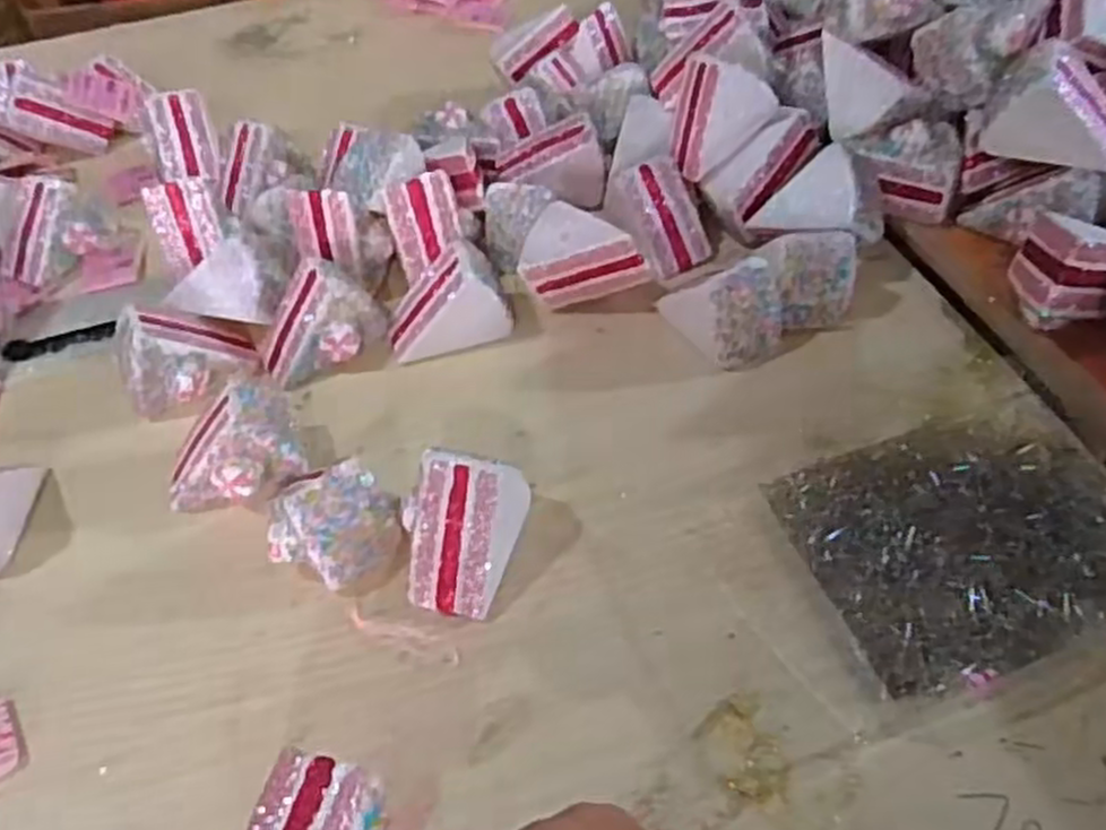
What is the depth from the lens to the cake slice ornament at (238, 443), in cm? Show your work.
Opposite edges: (173, 468), (308, 467)
True size across the line of sight ≈ 8.6 cm
Apparent size = √((308 − 173)² + (468 − 467)²) = 135 px
Focal length ≈ 870 px
Distance from the camera = focal length × true size / apparent size = 870 × 8.6 / 135 = 55.4 cm
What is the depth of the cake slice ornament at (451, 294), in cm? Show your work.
Opposite edges: (388, 335), (507, 302)
True size across the line of sight ≈ 9.0 cm
Apparent size = √((507 − 388)² + (335 − 302)²) = 123 px
Distance from the camera = focal length × true size / apparent size = 870 × 9.0 / 123 = 63.7 cm
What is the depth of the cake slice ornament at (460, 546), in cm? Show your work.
Opposite edges: (483, 459), (432, 611)
True size across the line of sight ≈ 9.3 cm
Apparent size = √((483 − 432)² + (611 − 459)²) = 160 px
Distance from the camera = focal length × true size / apparent size = 870 × 9.3 / 160 = 50.6 cm
